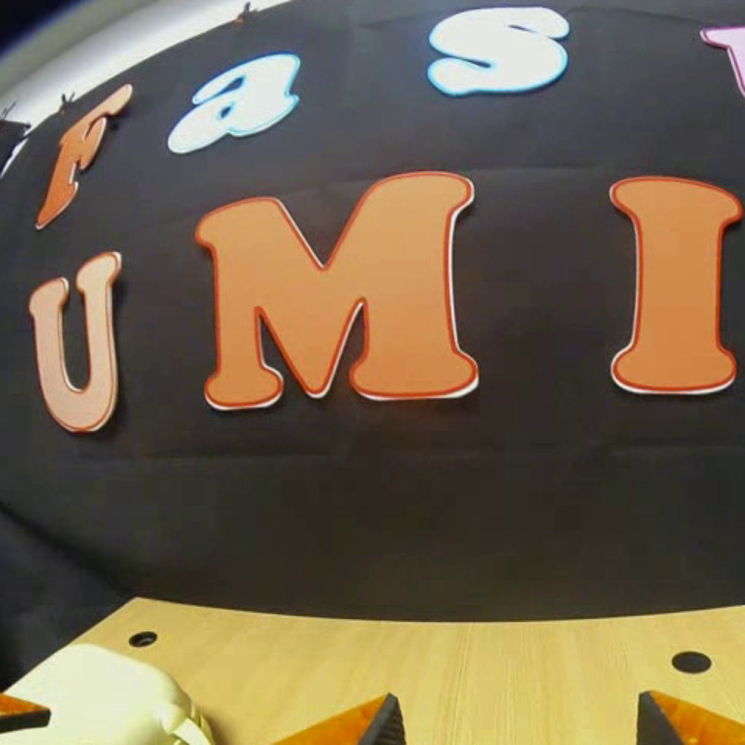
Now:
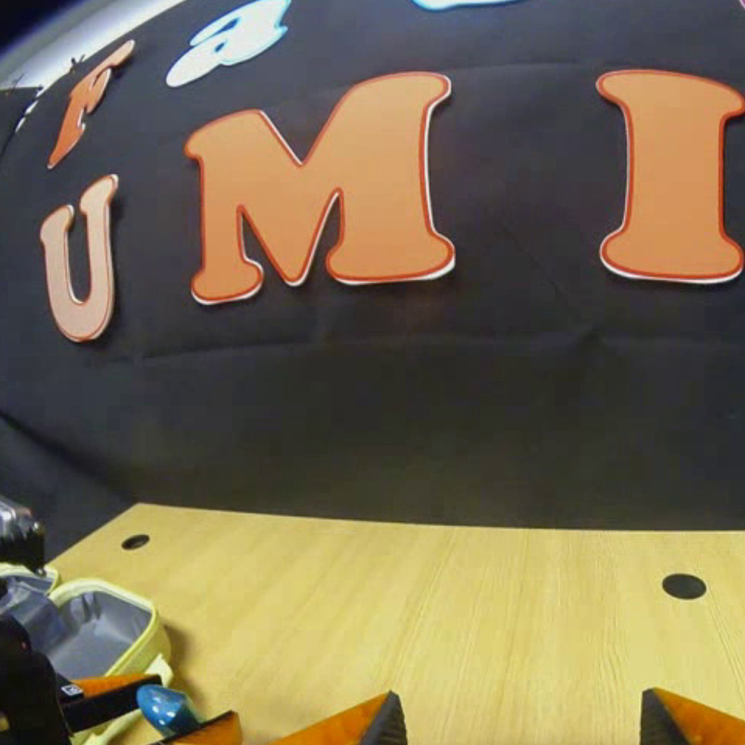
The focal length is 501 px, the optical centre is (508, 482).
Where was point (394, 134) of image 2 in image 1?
[418, 243]
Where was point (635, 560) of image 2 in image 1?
[644, 642]
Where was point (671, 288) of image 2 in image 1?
[673, 399]
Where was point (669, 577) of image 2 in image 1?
[677, 656]
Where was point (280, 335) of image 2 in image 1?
[298, 444]
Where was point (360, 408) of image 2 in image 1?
[378, 514]
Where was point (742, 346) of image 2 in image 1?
[734, 445]
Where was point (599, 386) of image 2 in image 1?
[607, 490]
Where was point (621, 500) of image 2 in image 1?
[626, 589]
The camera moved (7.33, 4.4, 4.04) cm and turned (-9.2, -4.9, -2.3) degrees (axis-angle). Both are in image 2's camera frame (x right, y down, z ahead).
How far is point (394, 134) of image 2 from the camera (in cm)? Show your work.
Match in image 1: (418, 243)
Lens distortion: too large to triangulate
Depth by eye ≈ 40.1 cm
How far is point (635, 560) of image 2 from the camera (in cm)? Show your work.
Match in image 1: (644, 642)
Lens distortion: too large to triangulate
Depth by eye ≈ 60.2 cm
